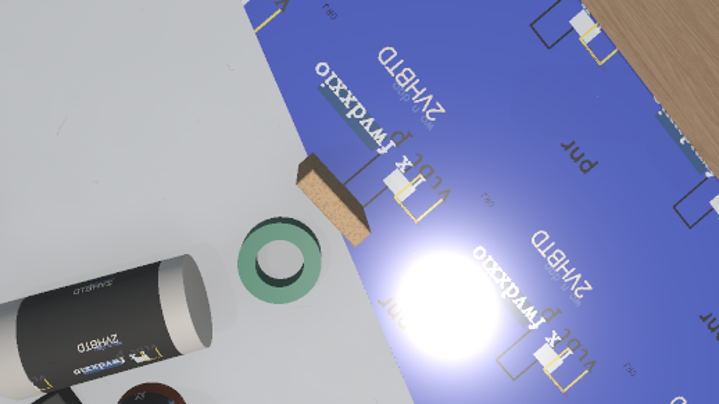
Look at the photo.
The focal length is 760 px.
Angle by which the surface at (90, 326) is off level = 18°
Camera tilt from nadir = 12°
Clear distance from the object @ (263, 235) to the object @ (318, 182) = 2.4 cm
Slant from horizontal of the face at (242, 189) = 0°
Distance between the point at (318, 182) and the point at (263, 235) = 8.3 cm
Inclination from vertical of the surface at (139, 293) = 49°
